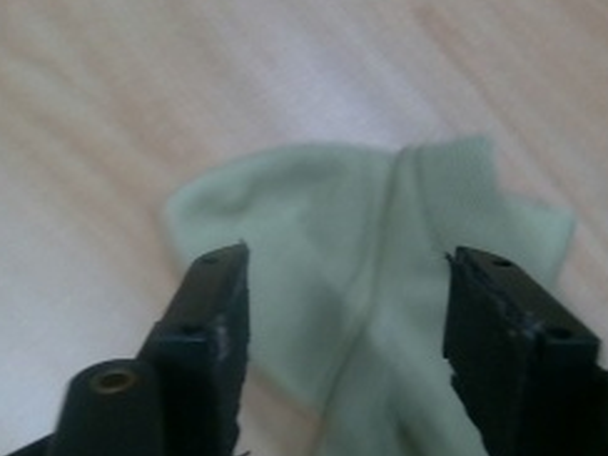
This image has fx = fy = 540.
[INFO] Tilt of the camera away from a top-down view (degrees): 18
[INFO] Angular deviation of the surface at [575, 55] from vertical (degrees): 90
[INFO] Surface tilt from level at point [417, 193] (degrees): 1
